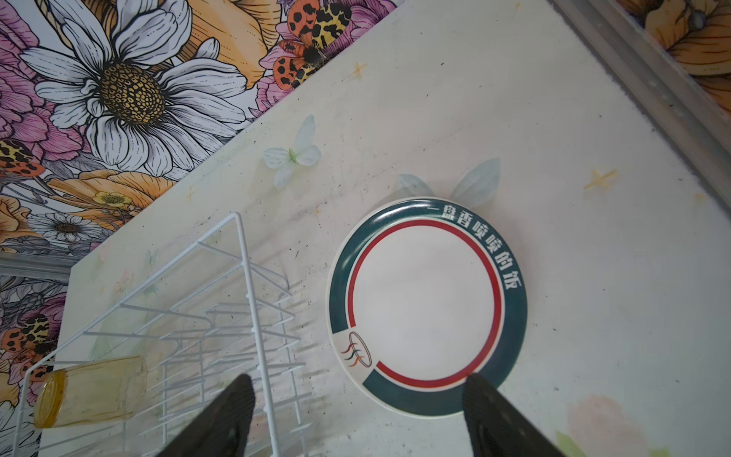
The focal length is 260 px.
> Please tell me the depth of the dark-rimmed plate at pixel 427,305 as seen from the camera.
The distance from the camera to the dark-rimmed plate at pixel 427,305 is 0.23 metres.
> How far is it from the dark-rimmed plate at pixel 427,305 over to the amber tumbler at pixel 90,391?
The segment joining the dark-rimmed plate at pixel 427,305 and the amber tumbler at pixel 90,391 has a length of 0.45 metres.
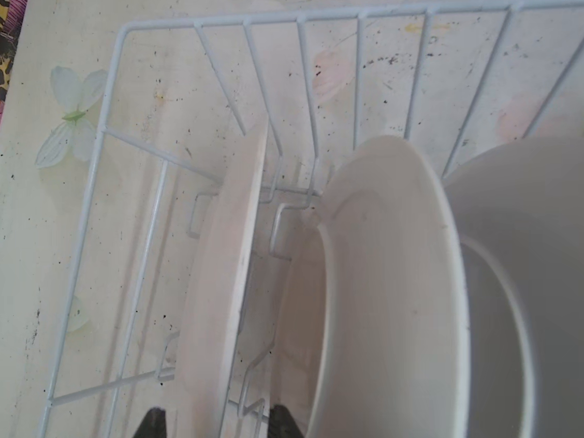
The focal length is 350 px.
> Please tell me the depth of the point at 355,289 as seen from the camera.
The distance from the camera to the point at 355,289 is 0.12 metres.
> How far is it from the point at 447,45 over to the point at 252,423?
The segment joining the point at 447,45 and the point at 252,423 has a length of 0.28 metres.
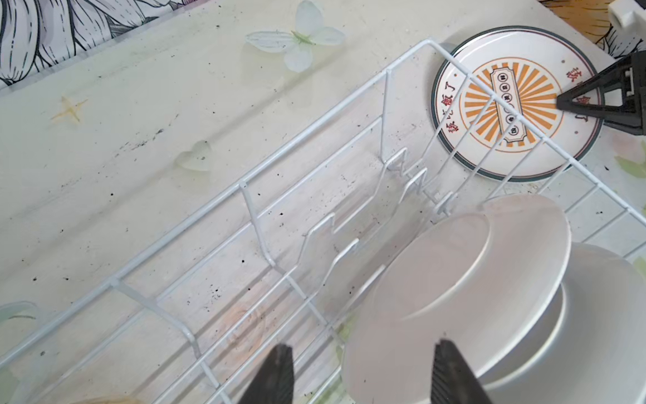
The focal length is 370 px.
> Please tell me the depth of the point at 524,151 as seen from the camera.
The distance from the camera to the point at 524,151 is 0.40 metres.
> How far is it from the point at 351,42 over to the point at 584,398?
The segment joining the point at 351,42 and the point at 584,398 has a length of 0.40 metres.
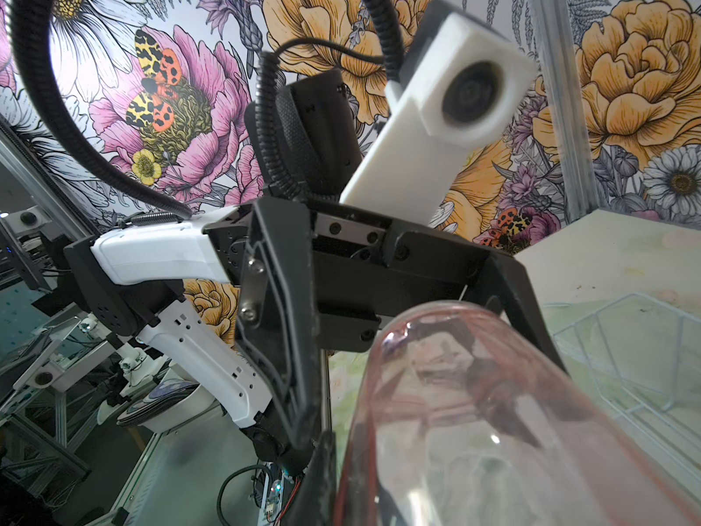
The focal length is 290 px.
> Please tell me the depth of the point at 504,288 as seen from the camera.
The distance from the camera to the point at 504,288 is 0.14 metres.
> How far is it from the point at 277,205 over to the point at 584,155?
The segment joining the point at 277,205 and the point at 584,155 has a length of 0.81 metres.
